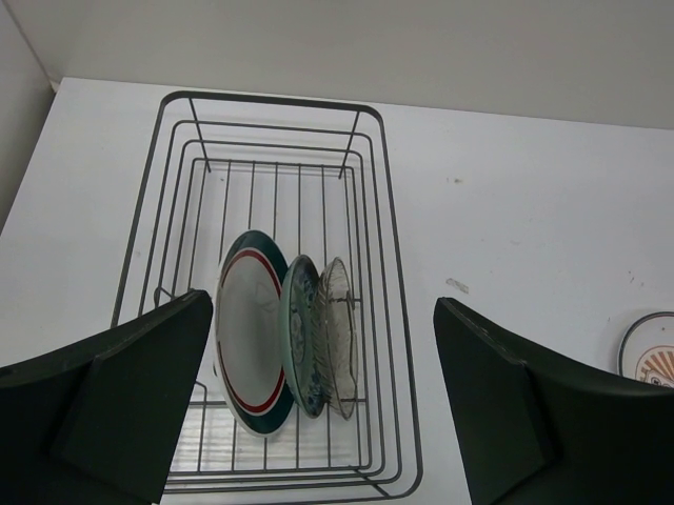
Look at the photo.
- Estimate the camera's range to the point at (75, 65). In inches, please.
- 23 in
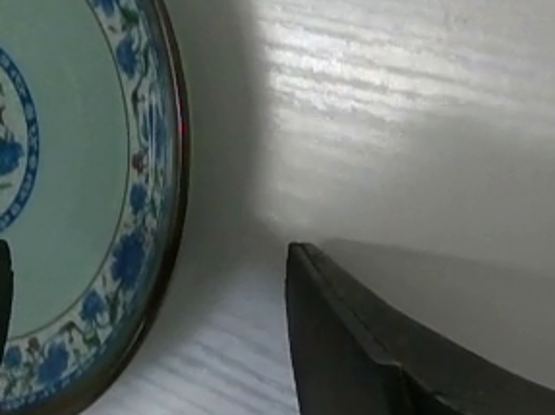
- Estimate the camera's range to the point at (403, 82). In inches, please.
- 5 in
